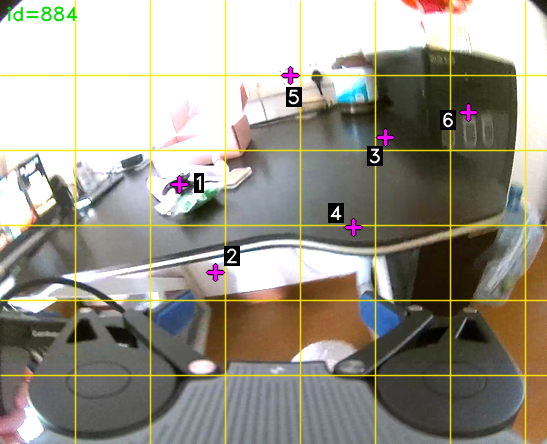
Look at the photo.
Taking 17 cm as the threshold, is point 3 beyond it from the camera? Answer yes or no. yes
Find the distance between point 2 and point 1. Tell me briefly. The actual distance between point 2 and point 1 is close to 78.7 cm.
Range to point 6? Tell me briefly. Along the camera's viewing axis, point 6 is 35.8 cm out.
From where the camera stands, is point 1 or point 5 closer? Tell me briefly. Between point 5 and point 1, the nearer to the camera turns out to be point 1.
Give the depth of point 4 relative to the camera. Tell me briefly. In this image, the depth of point 4 is roughly 19.0 cm.
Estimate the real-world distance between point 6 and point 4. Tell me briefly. The 3D distance between point 6 and point 4 comes to 43.5 cm.
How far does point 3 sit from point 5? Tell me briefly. The vector from point 5 to point 3 has a length of 40.4 cm.
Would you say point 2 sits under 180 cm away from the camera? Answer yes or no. yes
